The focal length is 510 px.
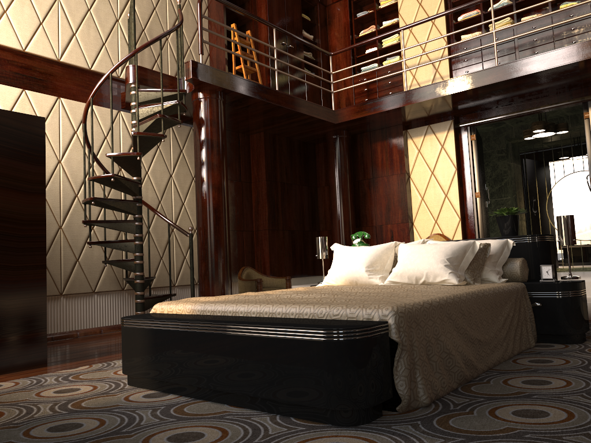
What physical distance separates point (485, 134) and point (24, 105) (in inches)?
230

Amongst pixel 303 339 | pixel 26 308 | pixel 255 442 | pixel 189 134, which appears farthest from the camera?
pixel 189 134

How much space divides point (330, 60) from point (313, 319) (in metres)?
4.89

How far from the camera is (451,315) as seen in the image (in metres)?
2.15

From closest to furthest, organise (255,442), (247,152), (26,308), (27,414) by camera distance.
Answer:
(255,442) → (27,414) → (26,308) → (247,152)

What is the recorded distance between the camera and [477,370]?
227 cm

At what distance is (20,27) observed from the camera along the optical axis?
173 inches

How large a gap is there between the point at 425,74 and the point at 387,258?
12.2 feet

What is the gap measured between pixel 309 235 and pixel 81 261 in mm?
3098

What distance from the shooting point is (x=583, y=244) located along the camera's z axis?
6785 millimetres

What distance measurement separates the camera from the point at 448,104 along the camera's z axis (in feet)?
18.3

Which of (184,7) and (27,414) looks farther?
(184,7)

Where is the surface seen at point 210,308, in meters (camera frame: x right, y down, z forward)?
(-0.40, 0.41, 2.42)

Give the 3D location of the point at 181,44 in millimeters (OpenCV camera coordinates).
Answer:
(-1104, -1713, 4956)

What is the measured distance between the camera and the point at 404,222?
6.25 metres

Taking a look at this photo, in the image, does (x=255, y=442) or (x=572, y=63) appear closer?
(x=255, y=442)

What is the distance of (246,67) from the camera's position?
583 cm

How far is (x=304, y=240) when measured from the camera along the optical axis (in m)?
6.76

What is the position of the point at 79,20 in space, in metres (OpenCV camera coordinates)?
(-2.03, -1.89, 4.82)

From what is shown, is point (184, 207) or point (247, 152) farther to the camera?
point (247, 152)

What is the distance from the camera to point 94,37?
4.92 meters

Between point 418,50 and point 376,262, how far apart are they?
13.0 ft

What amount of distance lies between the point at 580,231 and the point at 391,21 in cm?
375
